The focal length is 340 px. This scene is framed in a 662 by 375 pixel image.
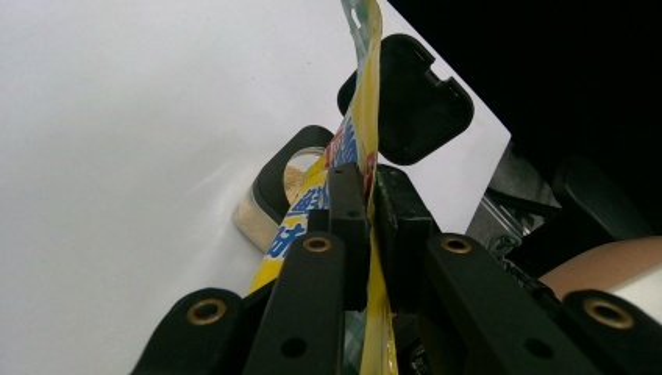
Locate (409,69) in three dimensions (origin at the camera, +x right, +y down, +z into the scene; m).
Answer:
(0.046, -0.069, 0.198)

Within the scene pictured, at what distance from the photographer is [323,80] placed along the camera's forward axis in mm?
363

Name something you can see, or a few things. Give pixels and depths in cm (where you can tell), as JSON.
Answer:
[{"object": "open lid", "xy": [409, 97], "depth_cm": 20.8}, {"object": "jar", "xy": [269, 207], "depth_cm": 20.6}, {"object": "pouch", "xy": [367, 117]}]

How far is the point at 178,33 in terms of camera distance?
303mm

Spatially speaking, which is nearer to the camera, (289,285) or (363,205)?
(289,285)

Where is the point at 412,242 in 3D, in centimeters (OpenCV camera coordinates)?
(2.0, 1.3, 8.2)

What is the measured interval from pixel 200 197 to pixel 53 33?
0.166 meters

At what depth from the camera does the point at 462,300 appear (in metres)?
0.058

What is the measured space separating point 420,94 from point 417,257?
0.476 feet

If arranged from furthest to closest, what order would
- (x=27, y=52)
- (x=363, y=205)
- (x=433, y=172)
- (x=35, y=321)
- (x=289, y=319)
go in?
1. (x=433, y=172)
2. (x=27, y=52)
3. (x=35, y=321)
4. (x=363, y=205)
5. (x=289, y=319)

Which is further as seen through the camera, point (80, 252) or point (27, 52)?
point (27, 52)

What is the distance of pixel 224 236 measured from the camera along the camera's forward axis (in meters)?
0.265

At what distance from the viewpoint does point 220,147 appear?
288mm

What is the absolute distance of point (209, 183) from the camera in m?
0.274

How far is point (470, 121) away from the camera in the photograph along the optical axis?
19.8 cm

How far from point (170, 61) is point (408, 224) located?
28.8cm

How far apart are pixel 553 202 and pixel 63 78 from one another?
175.7 cm

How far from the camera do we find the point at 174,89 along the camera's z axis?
285mm
